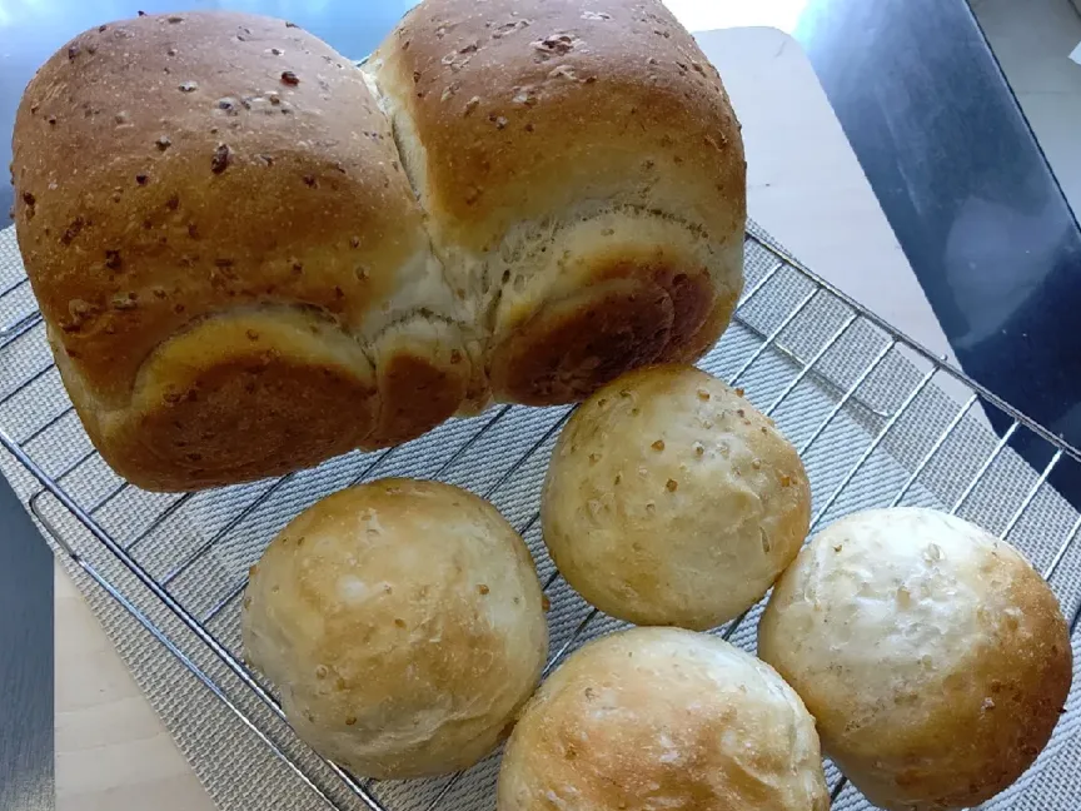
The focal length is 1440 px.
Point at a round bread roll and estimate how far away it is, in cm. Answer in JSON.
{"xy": [920, 656], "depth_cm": 37.4}
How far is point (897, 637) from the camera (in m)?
0.38
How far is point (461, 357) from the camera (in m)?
0.41
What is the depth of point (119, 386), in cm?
37.9
